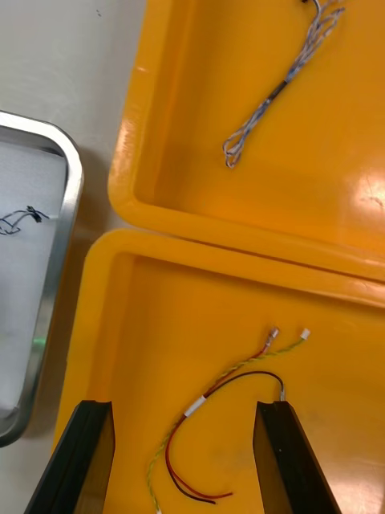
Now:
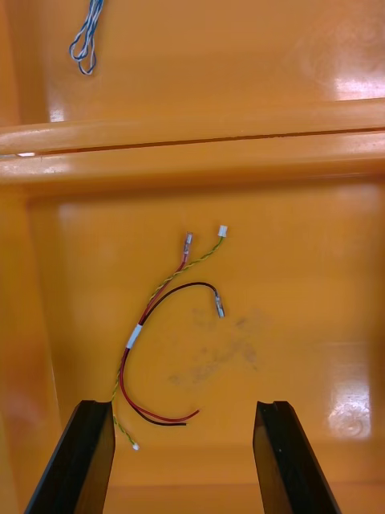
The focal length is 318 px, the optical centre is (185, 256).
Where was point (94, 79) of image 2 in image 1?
[232, 171]
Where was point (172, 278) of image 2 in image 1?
[247, 363]
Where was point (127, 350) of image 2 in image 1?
[184, 417]
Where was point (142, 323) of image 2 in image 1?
[206, 396]
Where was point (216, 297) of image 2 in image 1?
[282, 391]
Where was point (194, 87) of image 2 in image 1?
[316, 206]
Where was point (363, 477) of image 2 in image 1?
out of view
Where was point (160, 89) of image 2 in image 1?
[287, 198]
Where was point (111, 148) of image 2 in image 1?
[261, 257]
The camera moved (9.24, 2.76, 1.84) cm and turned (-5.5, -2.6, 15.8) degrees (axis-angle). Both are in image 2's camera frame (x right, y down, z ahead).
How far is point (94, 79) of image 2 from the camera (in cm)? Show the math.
Same point in image 1: (232, 171)
Lens distortion: small
With the camera's turn undone = (232, 171) rotated by (5.5, 2.6, -15.8) degrees = (218, 125)
Parallax in x = 218 − 94 = 124 px
Pixels from centre = 218 − 185 = 33 px
Depth = (focal length × move right − pixels from centre × move ahead) ÷ parallax = (318 × 9.24 − 33 × 1.84) ÷ 124 = (2938.32 − 60.72) ÷ 124 = 2877.6 ÷ 124 = 23.2 cm
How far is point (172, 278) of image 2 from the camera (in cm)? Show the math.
Same point in image 1: (247, 363)
Lens distortion: small
With the camera's turn undone = (247, 363) rotated by (5.5, 2.6, -15.8) degrees = (283, 309)
Parallax in x = 283 − 172 = 111 px
Pixels from centre = 283 − 185 = 98 px
Depth = (focal length × move right − pixels from centre × move ahead) ÷ parallax = (318 × 9.24 − 98 × 1.84) ÷ 111 = (2938.32 − 180.32) ÷ 111 = 2758 ÷ 111 = 24.8 cm
